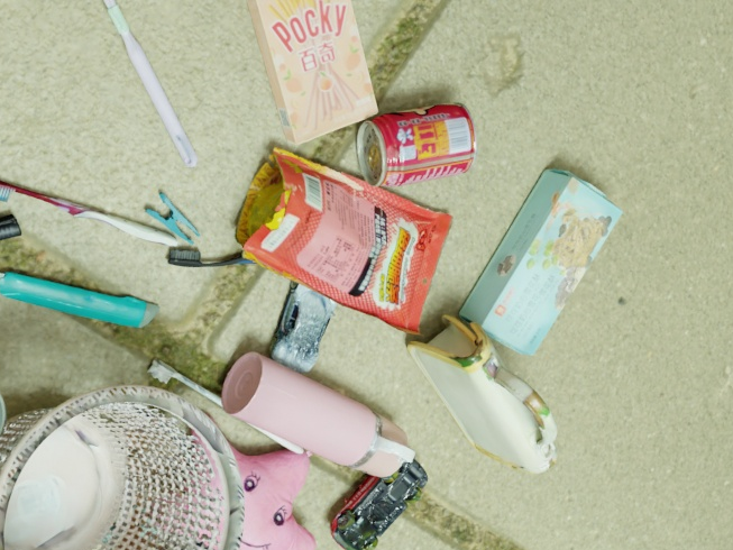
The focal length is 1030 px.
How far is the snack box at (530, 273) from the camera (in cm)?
103.8
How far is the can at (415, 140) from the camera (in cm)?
94.9
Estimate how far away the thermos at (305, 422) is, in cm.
101.0
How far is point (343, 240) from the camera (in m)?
0.93
